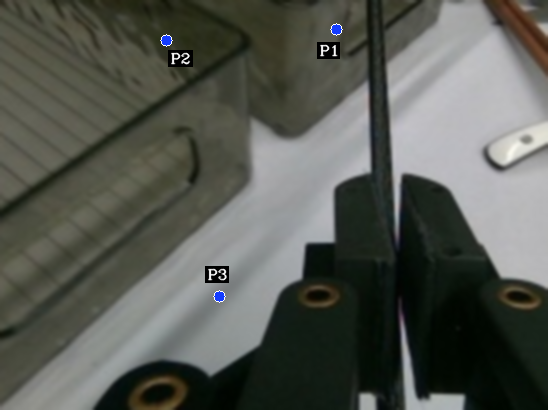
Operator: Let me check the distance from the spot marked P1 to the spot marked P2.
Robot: 7.2cm.
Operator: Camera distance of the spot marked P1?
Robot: 21.4cm.
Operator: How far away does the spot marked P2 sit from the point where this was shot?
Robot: 21.5cm.
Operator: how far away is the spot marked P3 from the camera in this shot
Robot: 20.4cm.
